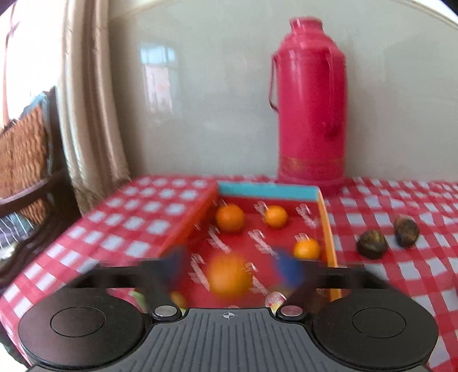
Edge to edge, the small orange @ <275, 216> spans 3.5 cm.
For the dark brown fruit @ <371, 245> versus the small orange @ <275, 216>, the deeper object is the small orange.
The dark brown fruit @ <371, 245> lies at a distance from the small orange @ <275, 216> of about 14.4 cm.
